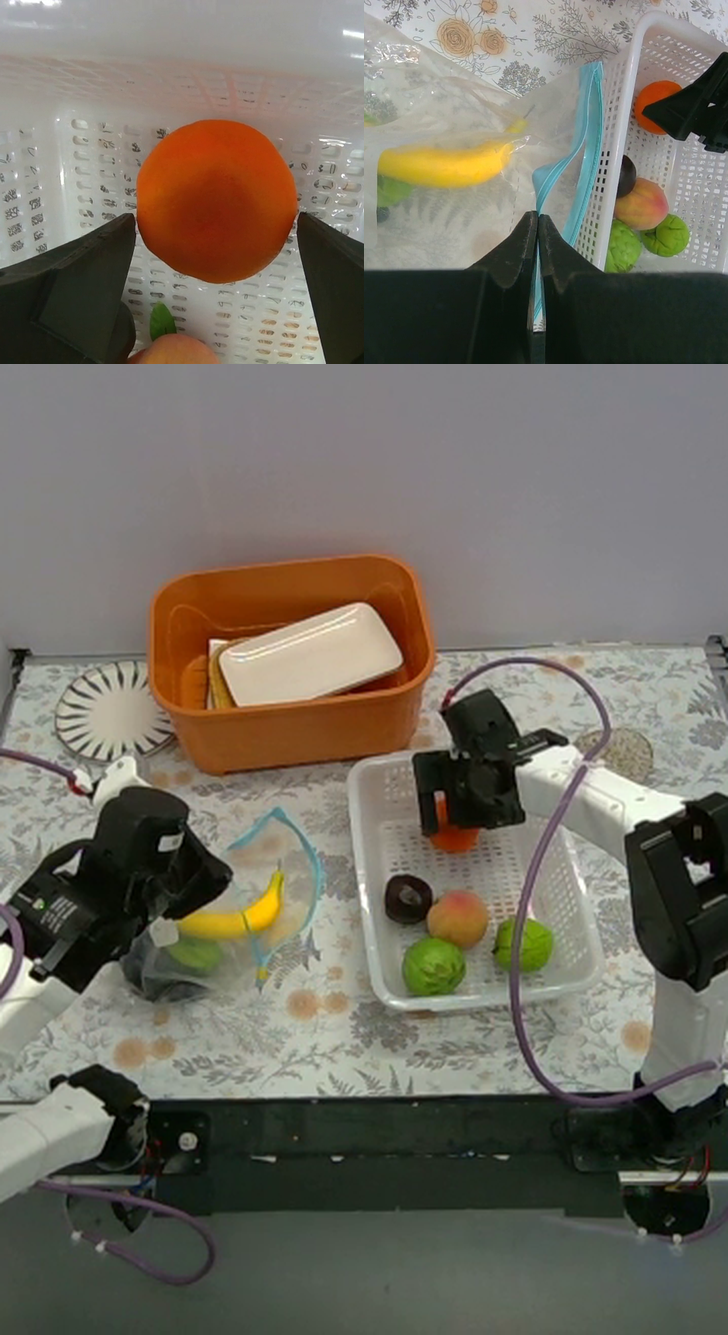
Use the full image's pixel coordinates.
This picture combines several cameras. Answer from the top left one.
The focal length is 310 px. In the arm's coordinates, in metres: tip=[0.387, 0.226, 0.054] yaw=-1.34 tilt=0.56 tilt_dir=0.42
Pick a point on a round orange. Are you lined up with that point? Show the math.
Round orange: pixel (217, 200)
Where the gripper would land: (215, 220)
Offset right in the picture: about 0.003 m
Offset up in the picture: about 0.018 m
Picture right, in the arm's axes = (cos(yaw), sin(yaw)) = (cos(-1.34), sin(-1.34)) = (0.229, -0.973)
Picture up, in the arm's axes = (-sin(yaw), cos(yaw)) = (0.973, 0.229)
Move = offset right * picture right + offset up * picture up = 0.003 * (0.229, -0.973) + 0.018 * (0.973, 0.229) = (0.018, 0.001) m
New position = tip + move = (0.387, 0.226) + (0.018, 0.001) = (0.405, 0.227) m
Distance to move = sqrt(0.018^2 + 0.001^2) = 0.018 m
Lined up (within 0.02 m)? 0.018 < 0.02, so yes
